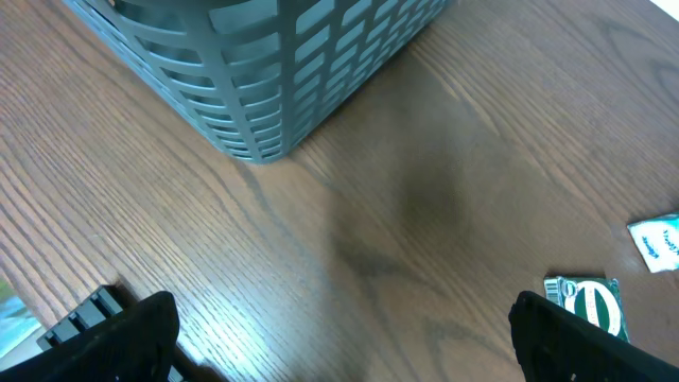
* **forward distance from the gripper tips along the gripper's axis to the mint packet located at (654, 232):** 232 millimeters.
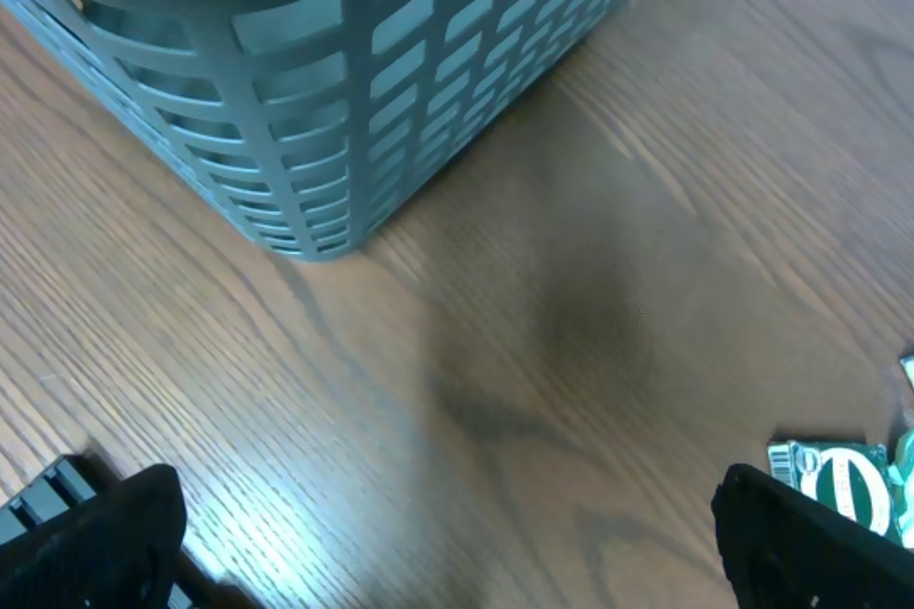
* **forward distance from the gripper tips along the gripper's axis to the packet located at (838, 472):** 180 millimeters.
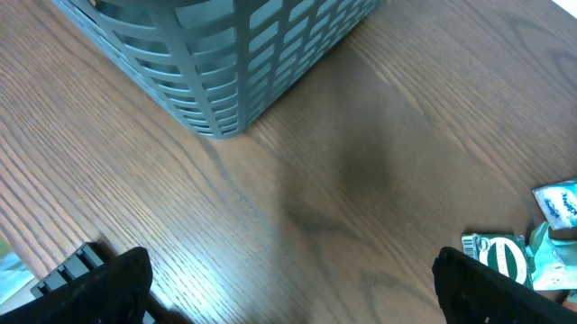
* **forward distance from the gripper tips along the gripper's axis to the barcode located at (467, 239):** 200 millimeters.
